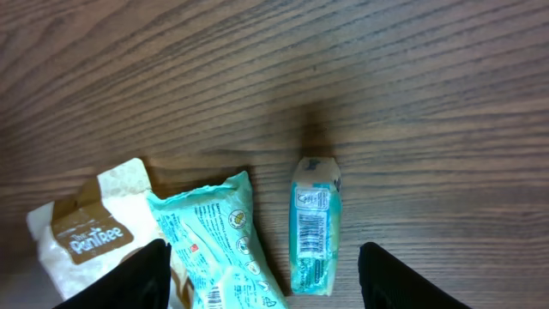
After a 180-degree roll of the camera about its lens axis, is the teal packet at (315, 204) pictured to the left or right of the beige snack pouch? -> left
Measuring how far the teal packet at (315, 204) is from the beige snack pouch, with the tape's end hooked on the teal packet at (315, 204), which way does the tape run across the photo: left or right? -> left
